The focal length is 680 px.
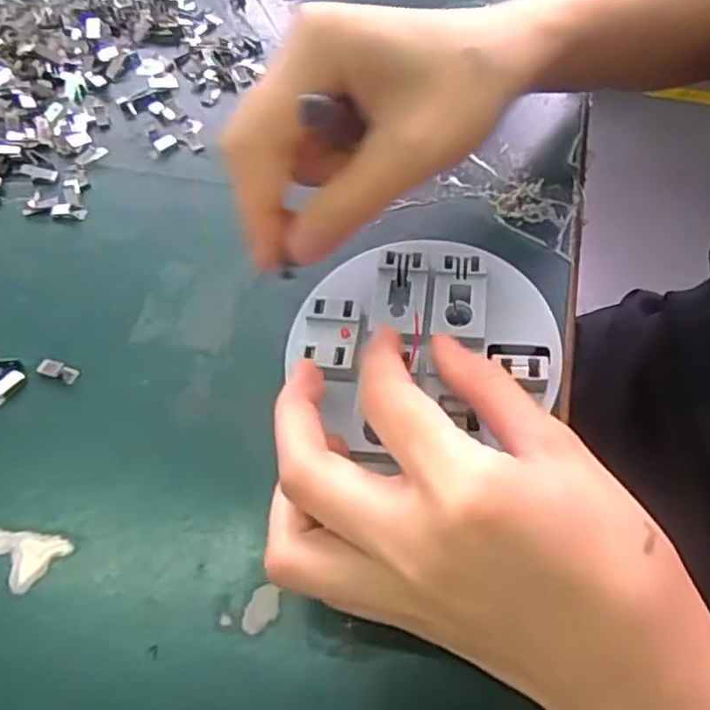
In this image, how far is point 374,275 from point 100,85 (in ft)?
0.647

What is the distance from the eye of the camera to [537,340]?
10.19 inches

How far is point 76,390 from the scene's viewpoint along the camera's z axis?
0.287m

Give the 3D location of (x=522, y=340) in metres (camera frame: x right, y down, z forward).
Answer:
(0.067, -0.007, 0.260)

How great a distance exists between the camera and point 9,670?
248 mm

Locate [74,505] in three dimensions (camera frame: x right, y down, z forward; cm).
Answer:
(-9.2, 4.7, 26.7)

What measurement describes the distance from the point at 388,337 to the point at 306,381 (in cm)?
3.0

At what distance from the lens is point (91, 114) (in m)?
0.351

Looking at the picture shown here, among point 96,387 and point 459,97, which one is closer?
point 459,97

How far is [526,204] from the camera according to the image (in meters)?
0.305

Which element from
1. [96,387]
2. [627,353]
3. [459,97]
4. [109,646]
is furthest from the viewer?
[627,353]

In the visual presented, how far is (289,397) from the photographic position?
22.9cm

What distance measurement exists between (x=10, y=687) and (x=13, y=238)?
17.5cm

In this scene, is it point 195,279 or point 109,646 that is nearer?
point 109,646

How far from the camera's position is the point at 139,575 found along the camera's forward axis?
25.7cm

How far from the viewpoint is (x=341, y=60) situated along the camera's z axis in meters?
0.199

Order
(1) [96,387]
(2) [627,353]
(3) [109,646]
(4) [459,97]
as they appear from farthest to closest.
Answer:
(2) [627,353]
(1) [96,387]
(3) [109,646]
(4) [459,97]

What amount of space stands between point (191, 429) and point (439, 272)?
0.110m

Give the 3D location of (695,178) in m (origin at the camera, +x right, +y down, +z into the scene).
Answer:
(0.762, -0.392, 1.355)

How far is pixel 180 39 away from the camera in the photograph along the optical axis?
0.374m

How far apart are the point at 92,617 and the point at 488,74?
21.7cm

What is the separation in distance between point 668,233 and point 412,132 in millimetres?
1428
